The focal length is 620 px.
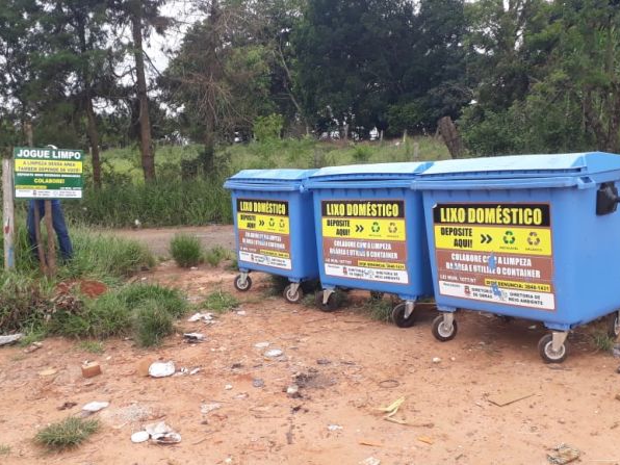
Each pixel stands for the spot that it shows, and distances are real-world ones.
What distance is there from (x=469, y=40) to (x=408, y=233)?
15883 millimetres

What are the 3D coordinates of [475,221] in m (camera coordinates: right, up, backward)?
(1.13, 0.08, -4.21)

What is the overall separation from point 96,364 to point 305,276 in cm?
206

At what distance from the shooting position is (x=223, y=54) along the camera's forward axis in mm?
13963

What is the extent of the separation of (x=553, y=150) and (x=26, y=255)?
11.7 m

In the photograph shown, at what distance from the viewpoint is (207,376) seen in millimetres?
4129

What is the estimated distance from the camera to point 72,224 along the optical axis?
8506 millimetres

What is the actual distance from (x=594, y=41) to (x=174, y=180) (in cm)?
945

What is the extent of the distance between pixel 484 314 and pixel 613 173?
5.35 feet

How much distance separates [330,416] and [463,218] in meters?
1.69

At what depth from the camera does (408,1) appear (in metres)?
39.0

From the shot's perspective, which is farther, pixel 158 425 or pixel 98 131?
pixel 98 131

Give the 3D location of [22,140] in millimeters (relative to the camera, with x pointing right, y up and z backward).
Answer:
(-6820, 2171, -14830)

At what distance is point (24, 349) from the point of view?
487 centimetres

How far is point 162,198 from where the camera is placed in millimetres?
13271

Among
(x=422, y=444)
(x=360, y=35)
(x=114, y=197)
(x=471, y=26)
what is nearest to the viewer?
(x=422, y=444)

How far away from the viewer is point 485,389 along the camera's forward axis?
144 inches

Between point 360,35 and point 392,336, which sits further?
point 360,35

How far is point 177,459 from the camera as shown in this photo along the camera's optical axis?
3064 mm

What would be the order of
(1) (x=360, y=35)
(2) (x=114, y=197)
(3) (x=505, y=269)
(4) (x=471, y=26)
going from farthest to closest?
(1) (x=360, y=35) → (4) (x=471, y=26) → (2) (x=114, y=197) → (3) (x=505, y=269)

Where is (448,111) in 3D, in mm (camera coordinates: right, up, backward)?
(7911, 6872, -35222)

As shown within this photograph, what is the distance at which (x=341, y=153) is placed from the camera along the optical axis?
67.8ft

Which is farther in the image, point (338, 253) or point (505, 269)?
point (338, 253)
